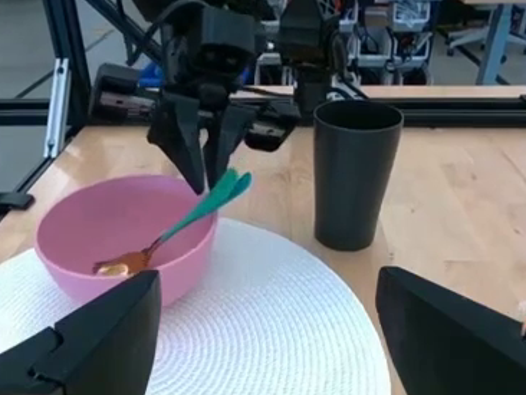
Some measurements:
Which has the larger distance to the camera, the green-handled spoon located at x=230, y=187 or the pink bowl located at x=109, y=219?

The pink bowl.

